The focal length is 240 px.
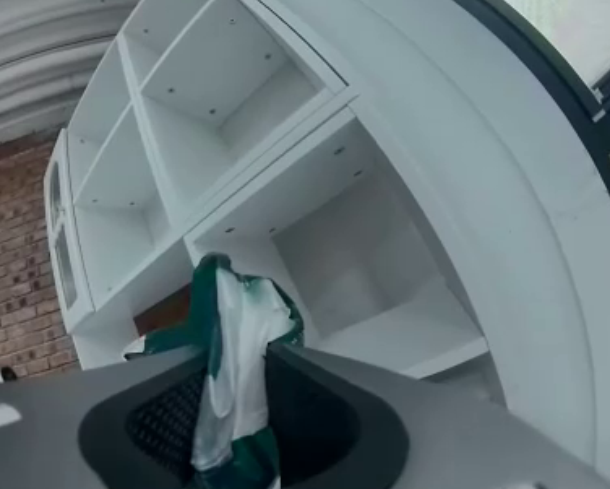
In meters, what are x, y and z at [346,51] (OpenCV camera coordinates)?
(0.096, -0.363, 0.395)

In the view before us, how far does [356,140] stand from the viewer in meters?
0.269

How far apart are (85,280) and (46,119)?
1.298m

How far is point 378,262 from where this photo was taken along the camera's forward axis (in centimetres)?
44.2

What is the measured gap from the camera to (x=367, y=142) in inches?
11.47

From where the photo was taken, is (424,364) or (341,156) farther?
(341,156)

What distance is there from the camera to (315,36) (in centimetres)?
22.5

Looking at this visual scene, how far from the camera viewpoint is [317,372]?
8.4 centimetres

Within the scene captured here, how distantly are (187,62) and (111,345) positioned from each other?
2.896 feet

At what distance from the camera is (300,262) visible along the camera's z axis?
494 mm

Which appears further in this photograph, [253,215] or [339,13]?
[339,13]

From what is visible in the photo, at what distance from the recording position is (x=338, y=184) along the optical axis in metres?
0.397

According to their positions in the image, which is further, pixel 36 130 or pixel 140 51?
pixel 36 130

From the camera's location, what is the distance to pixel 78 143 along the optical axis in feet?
1.835

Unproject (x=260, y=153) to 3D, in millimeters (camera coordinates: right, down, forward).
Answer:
(-48, -102, 258)

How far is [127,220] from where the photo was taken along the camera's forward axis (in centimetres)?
64.2

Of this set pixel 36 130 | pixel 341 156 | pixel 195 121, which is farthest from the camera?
pixel 36 130

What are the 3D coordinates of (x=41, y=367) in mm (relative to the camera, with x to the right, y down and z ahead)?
(-1040, 559, 597)

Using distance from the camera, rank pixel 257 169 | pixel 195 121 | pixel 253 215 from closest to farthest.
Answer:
pixel 257 169 → pixel 253 215 → pixel 195 121

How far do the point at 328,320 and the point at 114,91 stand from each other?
88.5 centimetres

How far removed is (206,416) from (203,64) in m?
0.533

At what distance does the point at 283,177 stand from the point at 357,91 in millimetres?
118

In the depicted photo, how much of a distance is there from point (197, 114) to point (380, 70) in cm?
40.1
